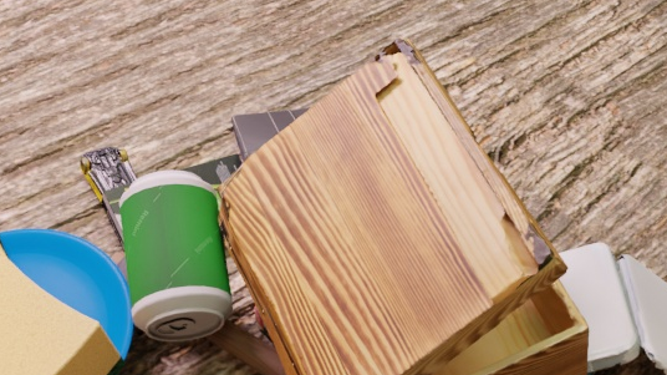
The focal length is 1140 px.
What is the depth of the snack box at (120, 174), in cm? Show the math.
Endpoints: (110, 223), (239, 154)
Actual size ~ 15.2 cm
Size in the image = sqrt((239 - 110)**2 + (223 - 154)**2) = 146 px
Depth = focal length * actual size / size in the image = 1140 * 15.2 / 146 = 118.7 cm
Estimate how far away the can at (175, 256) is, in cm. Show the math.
Endpoints: (163, 170), (186, 342)
Actual size ~ 15.7 cm
Size in the image = sqrt((186 - 163)**2 + (342 - 170)**2) = 174 px
Depth = focal length * actual size / size in the image = 1140 * 15.7 / 174 = 102.9 cm
